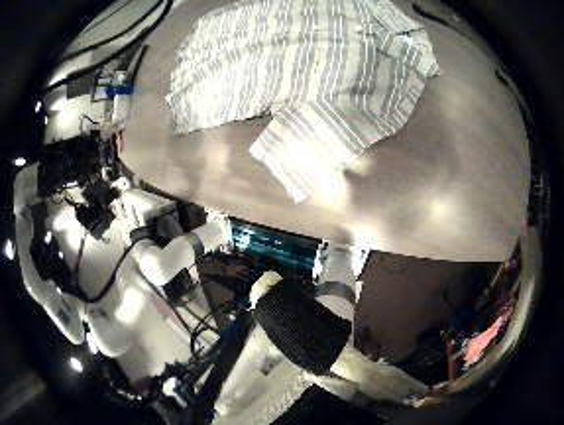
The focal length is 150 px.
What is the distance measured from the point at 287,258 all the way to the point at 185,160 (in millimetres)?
473

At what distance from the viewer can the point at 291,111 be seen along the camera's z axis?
0.24 meters

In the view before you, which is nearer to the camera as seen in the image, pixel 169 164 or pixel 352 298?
pixel 352 298

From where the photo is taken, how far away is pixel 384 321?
1107mm

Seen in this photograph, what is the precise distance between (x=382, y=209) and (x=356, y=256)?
6.90 inches

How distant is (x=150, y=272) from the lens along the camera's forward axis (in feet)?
0.97

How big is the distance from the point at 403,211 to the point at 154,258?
1.917 ft

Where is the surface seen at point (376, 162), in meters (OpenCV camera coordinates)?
(0.166, -0.089, 0.228)

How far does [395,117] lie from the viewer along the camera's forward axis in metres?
0.18

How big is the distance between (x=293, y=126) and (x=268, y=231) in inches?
12.60

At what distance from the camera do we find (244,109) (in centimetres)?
27.9

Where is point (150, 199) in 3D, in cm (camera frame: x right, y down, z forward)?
(-176.6, -18.5, 156.2)

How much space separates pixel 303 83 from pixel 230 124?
0.19m

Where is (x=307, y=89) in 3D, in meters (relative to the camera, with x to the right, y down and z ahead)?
(0.048, -0.224, 0.220)

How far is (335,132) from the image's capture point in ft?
0.76

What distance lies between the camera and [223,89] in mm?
284

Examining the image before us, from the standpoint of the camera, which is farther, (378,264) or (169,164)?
(378,264)

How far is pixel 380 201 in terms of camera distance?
24.5cm

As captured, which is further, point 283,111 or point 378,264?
point 378,264

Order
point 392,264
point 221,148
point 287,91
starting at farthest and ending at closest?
point 392,264 → point 221,148 → point 287,91

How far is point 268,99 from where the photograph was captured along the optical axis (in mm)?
254

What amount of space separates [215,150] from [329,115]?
29.3 centimetres

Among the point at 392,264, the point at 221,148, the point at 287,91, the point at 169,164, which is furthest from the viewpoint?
the point at 392,264
